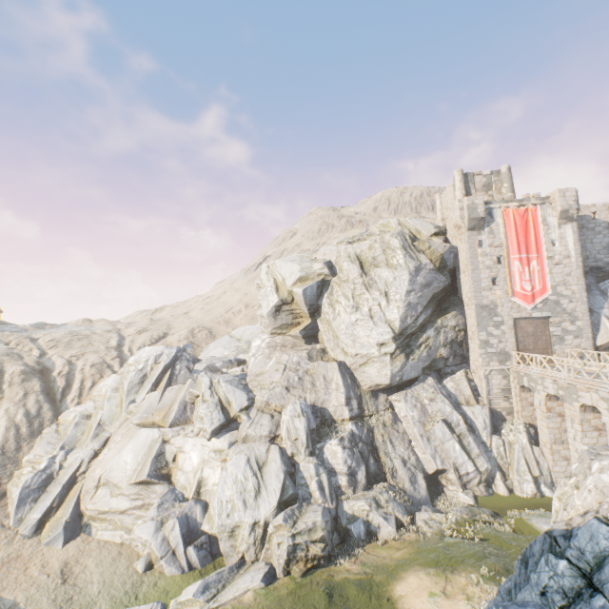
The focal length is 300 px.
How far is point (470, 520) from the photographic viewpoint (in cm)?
1755

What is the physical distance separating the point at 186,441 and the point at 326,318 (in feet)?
51.8

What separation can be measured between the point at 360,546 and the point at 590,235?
109 ft

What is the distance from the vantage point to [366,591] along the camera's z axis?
1404cm

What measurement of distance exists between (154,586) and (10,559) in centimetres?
874

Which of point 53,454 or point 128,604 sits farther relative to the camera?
point 53,454

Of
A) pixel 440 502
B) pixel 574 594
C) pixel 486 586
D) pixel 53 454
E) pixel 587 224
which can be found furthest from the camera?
pixel 587 224

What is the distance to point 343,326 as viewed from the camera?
28.0 meters

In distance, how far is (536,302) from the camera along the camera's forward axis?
25734 millimetres

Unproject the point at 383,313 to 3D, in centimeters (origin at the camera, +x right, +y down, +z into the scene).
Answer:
(694, 79, 2661)

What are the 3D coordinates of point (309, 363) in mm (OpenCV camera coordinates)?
(487, 5539, 28359)

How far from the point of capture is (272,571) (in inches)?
637

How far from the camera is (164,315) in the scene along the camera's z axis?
6812cm

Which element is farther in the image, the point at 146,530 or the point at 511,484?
the point at 511,484

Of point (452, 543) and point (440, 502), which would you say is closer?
point (452, 543)

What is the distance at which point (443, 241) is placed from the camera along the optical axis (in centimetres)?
3028

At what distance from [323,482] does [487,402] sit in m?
15.3

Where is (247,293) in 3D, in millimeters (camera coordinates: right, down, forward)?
(-12551, -2426, 67500)

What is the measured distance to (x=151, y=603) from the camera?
15211 millimetres

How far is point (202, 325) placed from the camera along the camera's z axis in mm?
53750

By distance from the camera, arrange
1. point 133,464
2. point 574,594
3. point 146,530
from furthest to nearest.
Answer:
point 133,464, point 146,530, point 574,594

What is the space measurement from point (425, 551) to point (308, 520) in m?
6.18

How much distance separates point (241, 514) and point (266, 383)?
33.7ft
